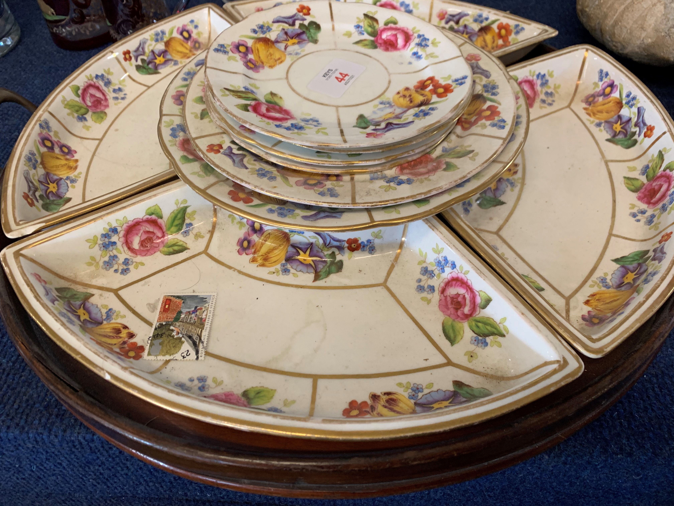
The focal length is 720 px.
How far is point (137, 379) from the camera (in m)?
0.362
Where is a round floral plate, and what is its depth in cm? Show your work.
Position in the image: (303, 212)
Edge pixels: (174, 166), (516, 171)
Span in pixels = √((516 - 174)² + (171 - 166)²) = 342 px
Real span ≈ 19.8 cm
Depth = focal length × real span / span in pixels = 720 × 19.8 / 342 = 41.7 cm
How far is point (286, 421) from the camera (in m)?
0.350
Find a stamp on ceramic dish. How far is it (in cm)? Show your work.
Position in the image: (181, 327)
Edge pixels: (159, 360), (203, 293)
Span in pixels = √((203 - 159)² + (360 - 293)²) = 80 px
Real span ≈ 4.5 cm
Depth = focal length × real span / span in pixels = 720 × 4.5 / 80 = 40.5 cm
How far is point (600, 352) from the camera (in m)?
0.380
